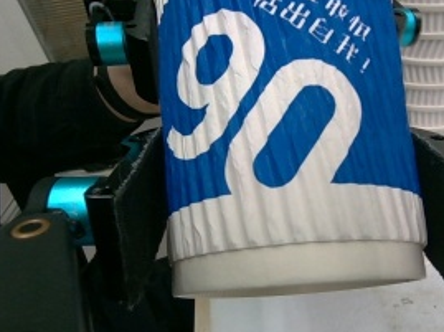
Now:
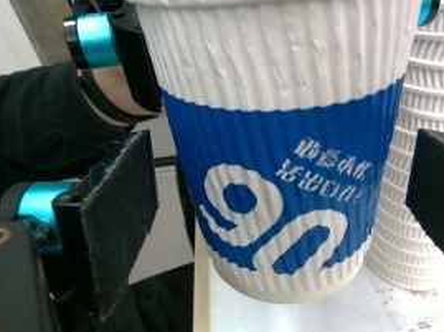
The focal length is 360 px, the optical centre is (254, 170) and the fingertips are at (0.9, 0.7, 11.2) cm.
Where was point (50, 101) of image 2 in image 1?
[65, 96]
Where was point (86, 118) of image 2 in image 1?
[99, 113]
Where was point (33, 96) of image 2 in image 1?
[49, 91]
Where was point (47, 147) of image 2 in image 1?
[59, 138]
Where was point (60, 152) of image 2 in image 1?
[71, 143]
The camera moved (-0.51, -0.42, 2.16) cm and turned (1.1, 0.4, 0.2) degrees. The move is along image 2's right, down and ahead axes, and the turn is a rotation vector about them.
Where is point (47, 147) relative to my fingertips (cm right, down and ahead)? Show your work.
Match in image 1: (59, 138)
Lens distortion: small
Corrected for the turn = (59, 138) rotated by (-1.1, -0.4, -0.2) degrees = (56, 146)
Shift in x = 56 − 47 = 9 px, too small to triangulate
Estimated depth ≈ 29.0 cm
Right of the camera = (x − centre x) × depth / focal length = (47 − 254) × 29.0 / 360 = -16.7 cm
Down from the camera = (y − centre y) × depth / focal length = (147 − 170) × 29.0 / 360 = -1.9 cm
Offset = (right, down, depth) − fingertips = (-16.7, -1.9, 29.0) − (0.9, 0.7, 11.2) = (-17.6, -2.6, 17.8) cm
Between the fingers? no
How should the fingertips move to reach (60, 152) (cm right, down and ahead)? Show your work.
Match in image 1: (71, 143)
Lens distortion: small
Corrected for the turn = (71, 143) rotated by (-1.1, -0.4, -0.2) degrees = (68, 151)
Shift in x = 68 − 60 = 8 px, too small to triangulate
Estimated depth ≈ 29.4 cm
Right of the camera ≈ -16.0 cm
Down from the camera ≈ -1.5 cm
Offset = (right, down, depth) − fingertips = (-16.0, -1.5, 29.4) − (0.9, 0.7, 11.2) = (-16.9, -2.2, 18.2) cm
Between the fingers? no
